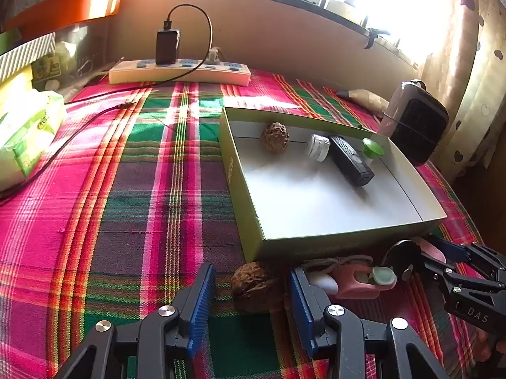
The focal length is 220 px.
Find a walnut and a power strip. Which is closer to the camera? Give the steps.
Walnut: pixel (274, 139), depth ≈ 19.5 cm
Power strip: pixel (139, 70), depth ≈ 27.5 cm
Comparison: 19.5 < 27.5
Closer: walnut
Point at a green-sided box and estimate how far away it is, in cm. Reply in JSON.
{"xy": [298, 207], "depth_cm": 17.5}
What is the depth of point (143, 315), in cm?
10.2
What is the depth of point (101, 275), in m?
0.108
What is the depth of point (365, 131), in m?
0.244
